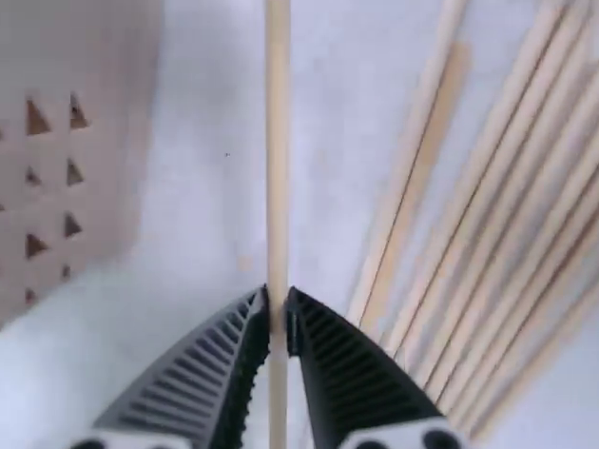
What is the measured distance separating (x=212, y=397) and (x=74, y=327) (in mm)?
132

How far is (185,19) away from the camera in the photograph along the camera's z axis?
0.14 metres

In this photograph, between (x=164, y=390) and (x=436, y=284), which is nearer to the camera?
(x=164, y=390)

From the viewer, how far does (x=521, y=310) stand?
0.552 feet

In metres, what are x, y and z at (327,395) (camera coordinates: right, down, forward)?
(0.006, 0.037, 0.095)

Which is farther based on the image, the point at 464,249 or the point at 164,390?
the point at 464,249

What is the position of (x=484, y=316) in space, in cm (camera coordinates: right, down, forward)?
(7.1, 3.5, 17.0)

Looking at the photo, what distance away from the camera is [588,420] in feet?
0.60

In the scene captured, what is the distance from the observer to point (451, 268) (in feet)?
0.54

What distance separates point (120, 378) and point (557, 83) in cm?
21.2

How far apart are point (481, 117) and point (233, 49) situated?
0.09 meters

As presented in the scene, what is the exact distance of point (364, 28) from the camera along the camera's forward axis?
5.40 inches

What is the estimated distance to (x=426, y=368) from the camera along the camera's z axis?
18.1 cm

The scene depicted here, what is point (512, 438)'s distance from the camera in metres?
0.19

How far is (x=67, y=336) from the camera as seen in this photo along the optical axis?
0.19 m

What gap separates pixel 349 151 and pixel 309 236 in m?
0.04
